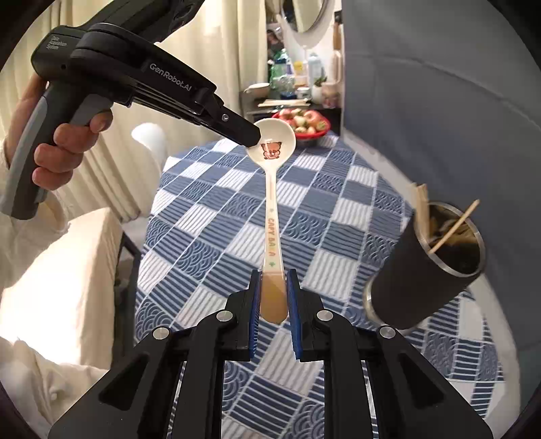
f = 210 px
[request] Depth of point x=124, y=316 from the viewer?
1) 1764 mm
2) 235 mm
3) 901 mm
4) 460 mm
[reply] 3
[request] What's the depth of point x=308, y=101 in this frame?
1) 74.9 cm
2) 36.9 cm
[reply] 1
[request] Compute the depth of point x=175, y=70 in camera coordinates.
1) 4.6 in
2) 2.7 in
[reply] 2
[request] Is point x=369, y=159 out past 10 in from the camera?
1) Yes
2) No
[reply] 1
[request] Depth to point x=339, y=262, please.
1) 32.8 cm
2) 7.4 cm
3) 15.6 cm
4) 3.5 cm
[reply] 1
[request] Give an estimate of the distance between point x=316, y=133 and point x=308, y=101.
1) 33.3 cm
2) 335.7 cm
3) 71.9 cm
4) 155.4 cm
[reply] 1
